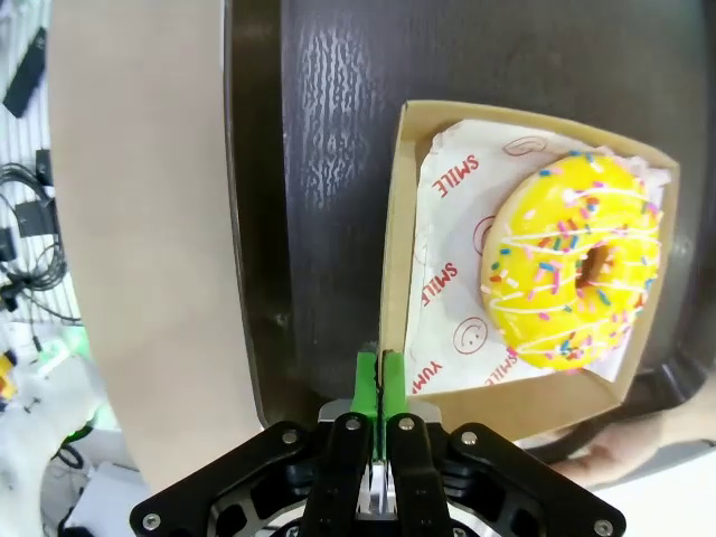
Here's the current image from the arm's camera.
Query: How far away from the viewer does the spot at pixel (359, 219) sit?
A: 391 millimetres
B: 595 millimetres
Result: A
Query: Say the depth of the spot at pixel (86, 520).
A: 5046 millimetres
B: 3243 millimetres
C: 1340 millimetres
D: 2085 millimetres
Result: C
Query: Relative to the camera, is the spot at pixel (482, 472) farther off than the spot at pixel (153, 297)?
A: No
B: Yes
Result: A
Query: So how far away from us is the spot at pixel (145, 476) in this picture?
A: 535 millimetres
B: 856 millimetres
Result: A
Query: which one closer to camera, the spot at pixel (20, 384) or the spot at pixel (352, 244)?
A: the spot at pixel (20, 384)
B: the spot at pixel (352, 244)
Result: B
